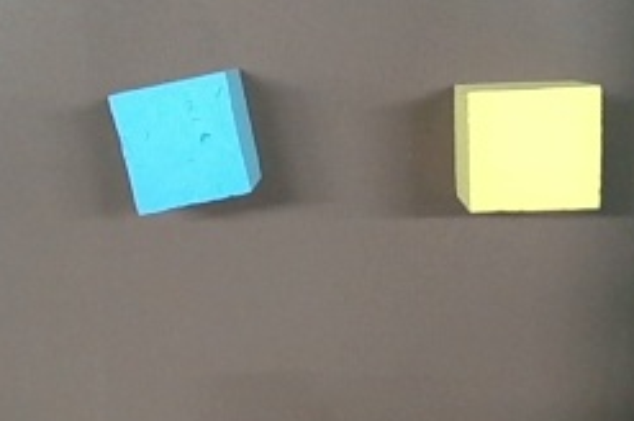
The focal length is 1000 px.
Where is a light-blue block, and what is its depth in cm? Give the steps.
Pixel: (186, 129)
Edge pixels: (125, 155), (250, 129)
Size in pixels = √((250 - 125)² + (155 - 129)²) = 128 px
Actual size ≈ 6.3 cm
Depth = focal length · actual size / size in pixels = 1000 · 6.3 / 128 = 49.2 cm
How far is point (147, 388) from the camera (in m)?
0.577
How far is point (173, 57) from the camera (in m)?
0.531
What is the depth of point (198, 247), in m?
0.556
